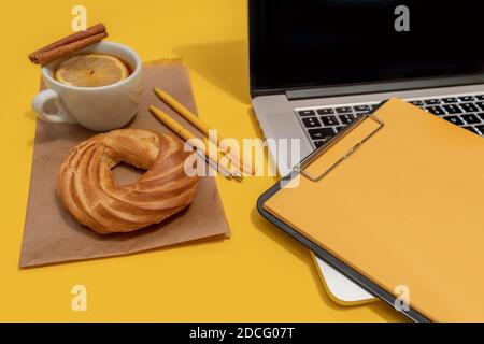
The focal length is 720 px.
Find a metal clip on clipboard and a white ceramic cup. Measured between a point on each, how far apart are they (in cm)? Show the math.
Metal clip on clipboard: pixel (333, 143), depth ≈ 65.9 cm
White ceramic cup: pixel (93, 98), depth ≈ 65.7 cm
Difference across the image ≈ 22.3 cm
Depth difference = 65.9 − 65.7 = 0.2 cm
Straight-line distance = √(difference across the image² + depth difference²) = √(22.3² + 0.2²) = 22.3 cm
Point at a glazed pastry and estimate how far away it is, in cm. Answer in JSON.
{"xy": [128, 199], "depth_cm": 59.7}
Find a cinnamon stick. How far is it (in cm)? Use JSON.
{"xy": [69, 44], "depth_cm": 68.7}
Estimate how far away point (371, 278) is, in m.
0.564
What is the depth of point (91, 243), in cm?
59.9
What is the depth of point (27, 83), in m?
0.772
